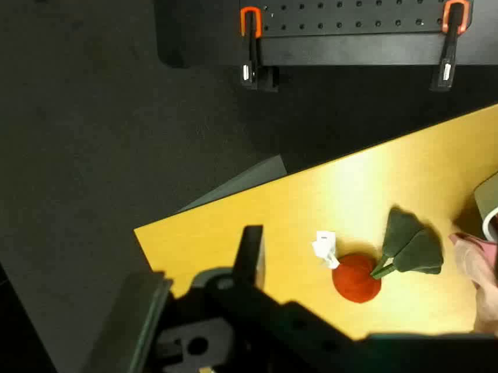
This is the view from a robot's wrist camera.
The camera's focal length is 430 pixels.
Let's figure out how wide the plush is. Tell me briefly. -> That'd be about 6.6 centimeters.
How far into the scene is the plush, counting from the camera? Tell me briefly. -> Its depth is about 72.0 centimeters.
